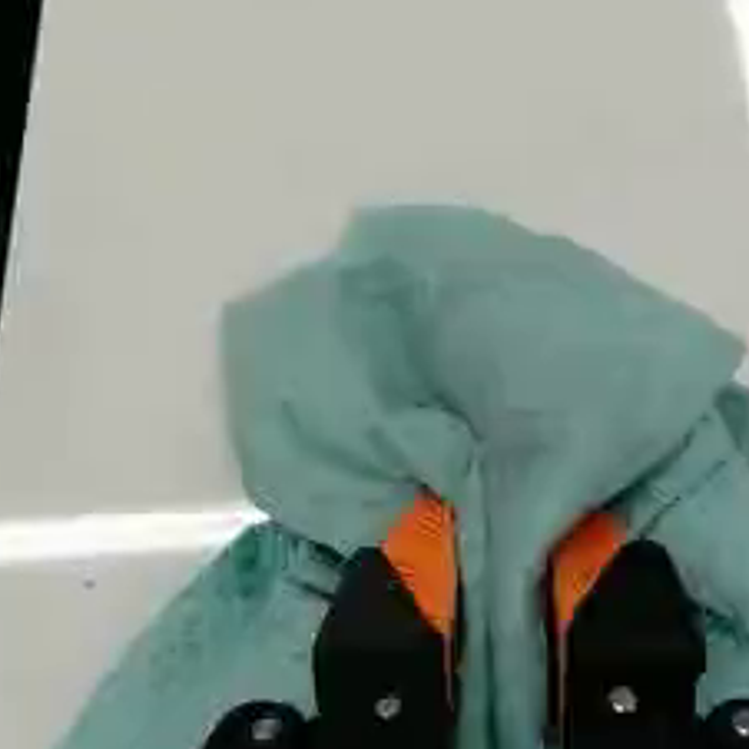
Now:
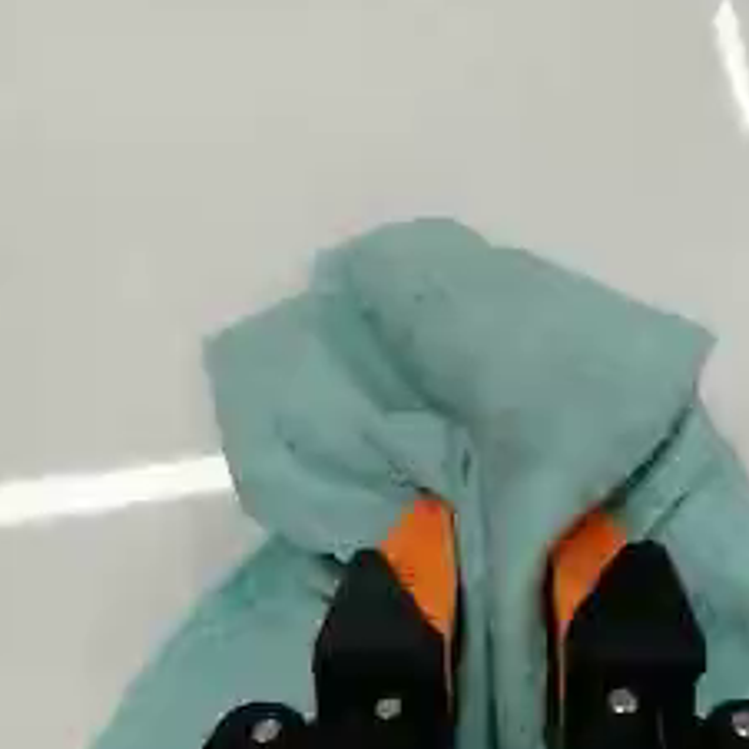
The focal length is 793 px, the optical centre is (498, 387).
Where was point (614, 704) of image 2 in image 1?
on the gripper
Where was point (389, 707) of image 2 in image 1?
on the gripper
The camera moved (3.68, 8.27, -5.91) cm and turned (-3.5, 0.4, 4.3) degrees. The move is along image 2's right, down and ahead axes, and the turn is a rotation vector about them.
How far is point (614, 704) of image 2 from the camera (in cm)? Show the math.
In image 1: it moves with the camera, so can't triangulate
Estimated depth: about 12.6 cm
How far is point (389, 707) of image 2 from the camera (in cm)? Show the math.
In image 1: it moves with the camera, so can't triangulate
Estimated depth: about 12.4 cm
